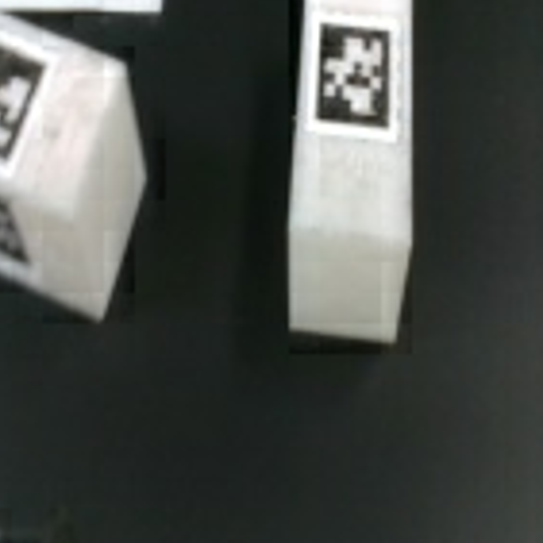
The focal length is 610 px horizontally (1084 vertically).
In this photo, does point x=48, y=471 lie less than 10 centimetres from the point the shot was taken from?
No.
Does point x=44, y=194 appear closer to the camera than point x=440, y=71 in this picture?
Yes.
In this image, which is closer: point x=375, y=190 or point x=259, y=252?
point x=375, y=190
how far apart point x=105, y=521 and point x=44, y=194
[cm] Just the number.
4.9
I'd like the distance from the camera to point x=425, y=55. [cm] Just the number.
20.2
